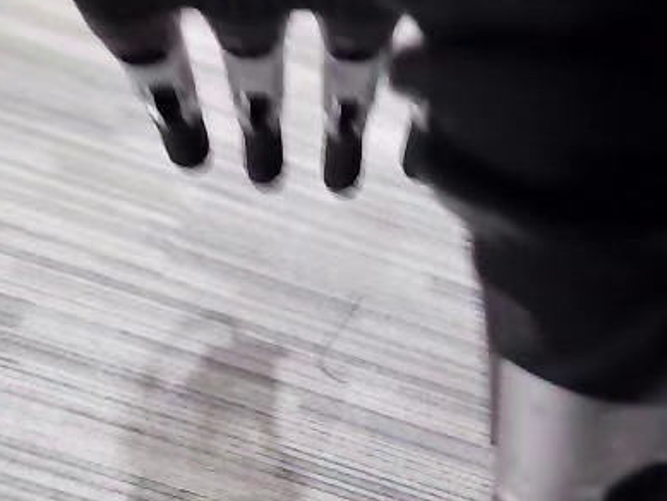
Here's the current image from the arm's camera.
proximity winner point (563,72) vs point (165,30): point (563,72)
camera-nearest of point (292,223) and point (532,330): point (532,330)
point (240,302) z-depth: 58.3 centimetres
point-to-point distance point (292,223)–point (240,302): 11.5 centimetres
point (273,175) depth (from camera): 20.7 centimetres
measured depth of point (355,366): 57.0 centimetres
